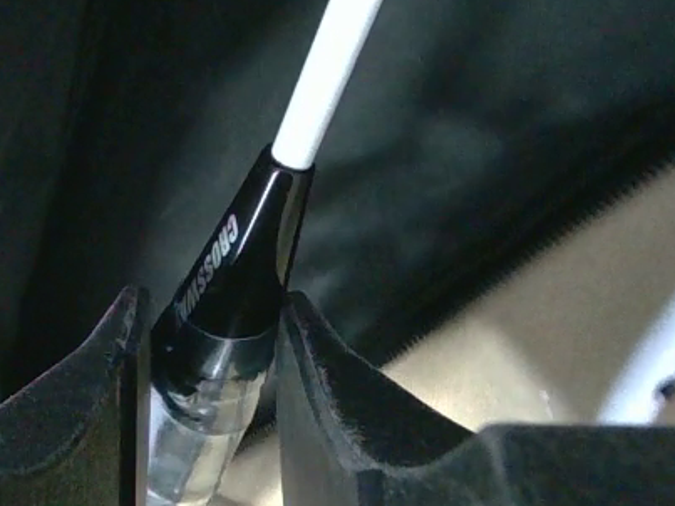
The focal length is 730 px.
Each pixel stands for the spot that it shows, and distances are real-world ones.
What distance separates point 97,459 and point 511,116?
0.101 meters

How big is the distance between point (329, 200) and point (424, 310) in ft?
0.126

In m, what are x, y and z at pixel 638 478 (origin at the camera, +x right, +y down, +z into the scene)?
(0.013, 0.010, 0.036)

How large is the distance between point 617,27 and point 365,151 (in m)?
0.064

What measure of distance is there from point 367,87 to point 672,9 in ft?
0.221

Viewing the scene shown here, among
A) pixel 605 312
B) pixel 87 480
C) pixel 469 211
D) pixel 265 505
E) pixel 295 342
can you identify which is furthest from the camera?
pixel 265 505

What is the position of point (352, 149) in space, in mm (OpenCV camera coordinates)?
(3, -25, 176)

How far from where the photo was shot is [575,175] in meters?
0.135

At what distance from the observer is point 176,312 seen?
13.2 cm

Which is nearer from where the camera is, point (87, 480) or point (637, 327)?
point (87, 480)

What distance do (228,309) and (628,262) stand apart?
6.7 cm

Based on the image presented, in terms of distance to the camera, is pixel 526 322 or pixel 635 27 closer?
pixel 635 27

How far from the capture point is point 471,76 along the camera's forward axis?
146 mm

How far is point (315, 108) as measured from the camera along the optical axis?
11.1cm

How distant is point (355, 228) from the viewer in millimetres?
180

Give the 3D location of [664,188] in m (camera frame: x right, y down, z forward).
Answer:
(0.051, -0.010, 0.123)

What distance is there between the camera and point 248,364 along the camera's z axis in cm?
13.3

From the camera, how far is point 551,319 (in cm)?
14.1

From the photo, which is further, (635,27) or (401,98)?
(401,98)

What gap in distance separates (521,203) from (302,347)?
0.059m

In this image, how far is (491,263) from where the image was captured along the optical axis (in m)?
0.151

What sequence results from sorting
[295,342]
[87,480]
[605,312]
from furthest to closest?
1. [605,312]
2. [295,342]
3. [87,480]

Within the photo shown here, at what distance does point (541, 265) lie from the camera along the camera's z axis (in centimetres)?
14.2
